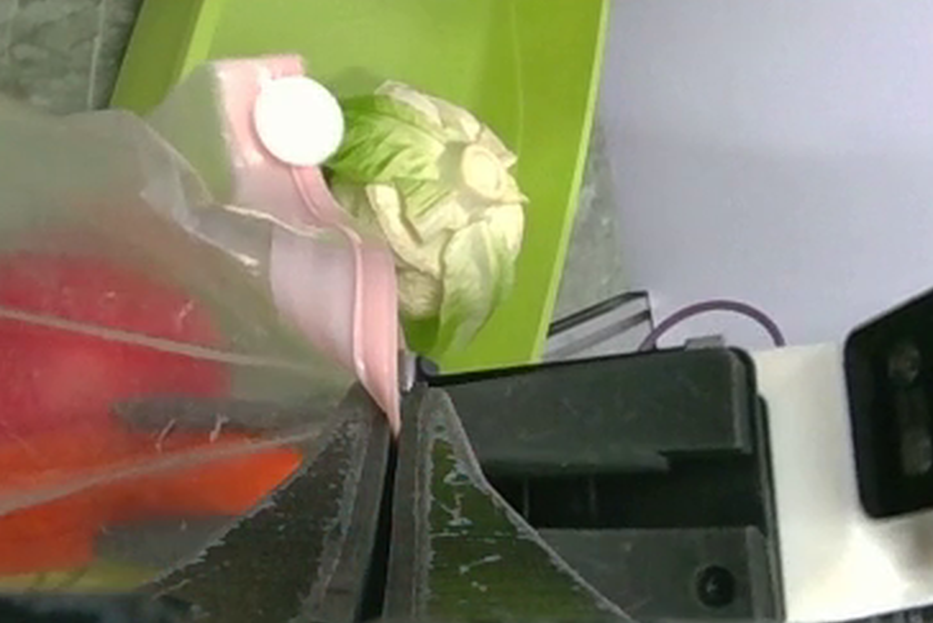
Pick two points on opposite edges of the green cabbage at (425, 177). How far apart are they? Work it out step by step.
Real size ≈ 12.5 cm
Opposite edges: (381, 88), (491, 308)
Size in pixels = √((491 - 381)² + (308 - 88)²) = 246 px
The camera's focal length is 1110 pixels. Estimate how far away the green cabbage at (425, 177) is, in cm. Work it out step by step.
Distance from the camera = focal length × real size / size in pixels = 1110 × 12.5 / 246 = 56.4 cm
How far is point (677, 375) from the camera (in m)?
0.224
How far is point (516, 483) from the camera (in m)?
0.226
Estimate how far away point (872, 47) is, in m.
0.754
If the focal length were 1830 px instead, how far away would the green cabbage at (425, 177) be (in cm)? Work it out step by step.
Distance from the camera = focal length × real size / size in pixels = 1830 × 12.5 / 246 = 93.0 cm
